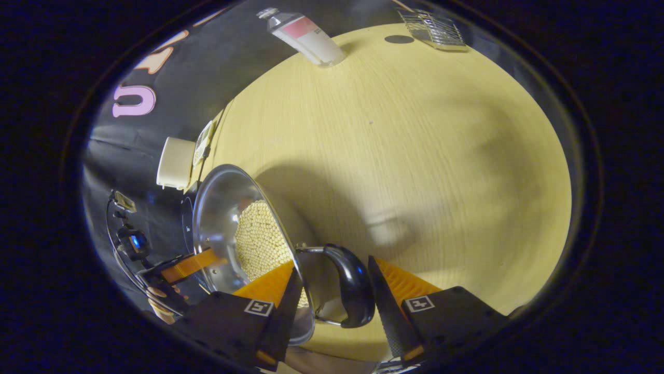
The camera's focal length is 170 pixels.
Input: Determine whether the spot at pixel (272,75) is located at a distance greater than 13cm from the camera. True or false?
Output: true
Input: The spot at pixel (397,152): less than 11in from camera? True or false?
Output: true
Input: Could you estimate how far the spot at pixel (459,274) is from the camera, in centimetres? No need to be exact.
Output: About 10cm from the camera.
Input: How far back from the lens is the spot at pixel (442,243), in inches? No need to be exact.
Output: That's 5in.
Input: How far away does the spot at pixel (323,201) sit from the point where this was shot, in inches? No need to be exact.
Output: 7in from the camera.
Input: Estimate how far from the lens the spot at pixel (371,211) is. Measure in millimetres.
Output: About 157mm from the camera.
